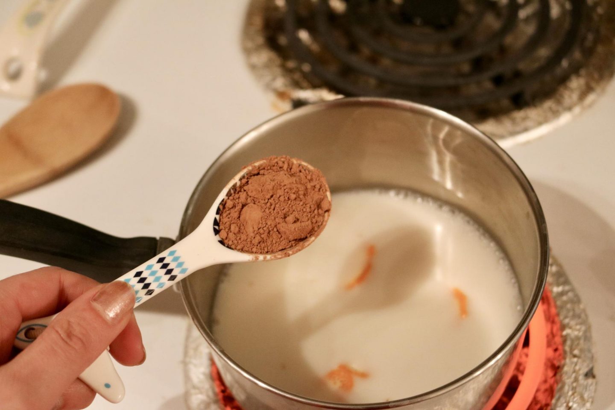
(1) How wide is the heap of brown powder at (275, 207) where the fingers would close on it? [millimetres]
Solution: About 32 millimetres.
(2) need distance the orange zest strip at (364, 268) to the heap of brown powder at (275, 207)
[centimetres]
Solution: About 8.2 centimetres.
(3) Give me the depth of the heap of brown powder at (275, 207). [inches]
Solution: About 12.1 inches.
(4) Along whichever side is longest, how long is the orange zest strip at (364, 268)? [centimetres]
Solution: About 2.2 centimetres.
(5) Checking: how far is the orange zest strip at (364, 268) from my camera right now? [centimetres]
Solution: About 37.5 centimetres.
